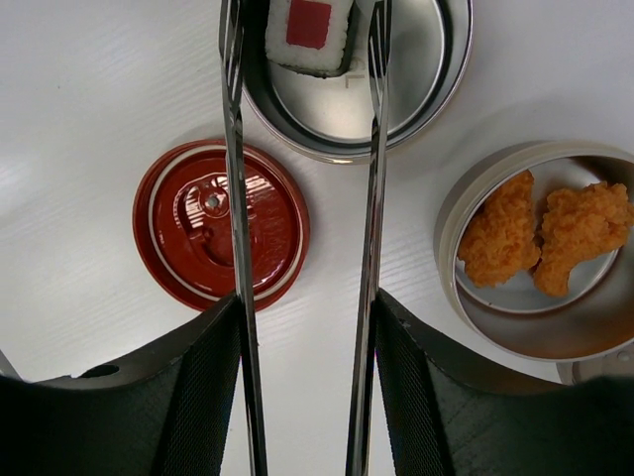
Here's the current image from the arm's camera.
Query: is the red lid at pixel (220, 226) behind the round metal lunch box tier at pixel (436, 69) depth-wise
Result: yes
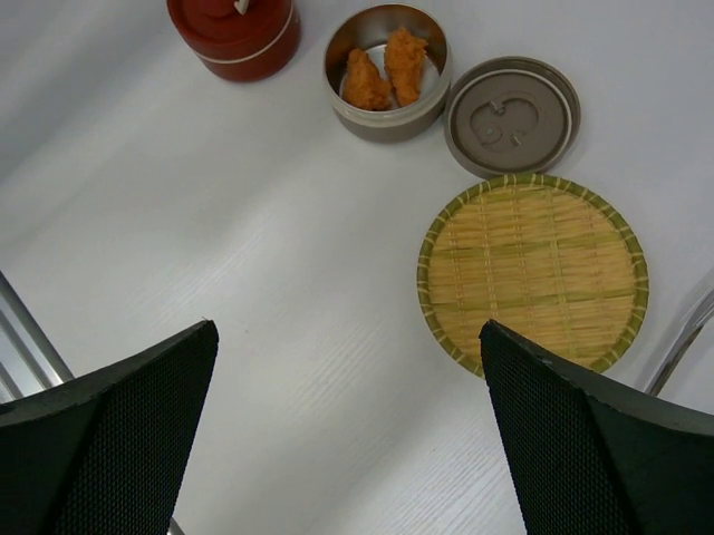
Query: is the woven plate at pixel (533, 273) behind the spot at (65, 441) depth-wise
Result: yes
